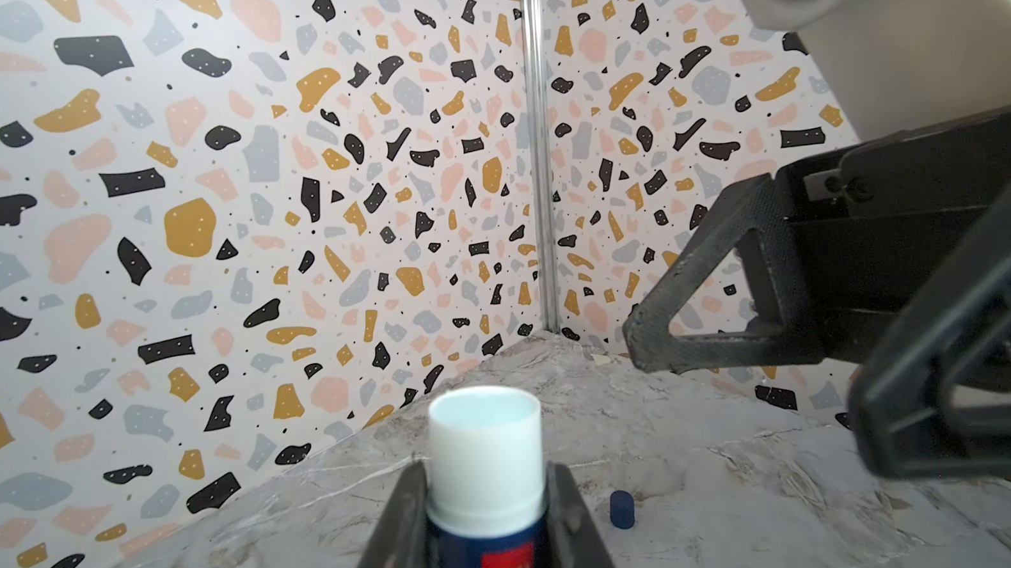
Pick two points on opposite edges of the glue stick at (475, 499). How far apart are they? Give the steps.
Physical size ~ 2.2 cm
Edges: (428, 499), (544, 499)
Size in pixels = 544 - 428 = 116 px
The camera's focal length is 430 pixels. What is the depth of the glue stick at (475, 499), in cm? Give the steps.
Distance = focal length * physical size / size in pixels = 430 * 2.2 / 116 = 8.2 cm
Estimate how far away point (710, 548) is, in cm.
42.7
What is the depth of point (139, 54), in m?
0.47
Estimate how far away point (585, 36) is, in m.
0.80
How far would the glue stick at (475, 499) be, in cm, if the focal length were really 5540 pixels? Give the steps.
Distance = focal length * physical size / size in pixels = 5540 * 2.2 / 116 = 105.1 cm
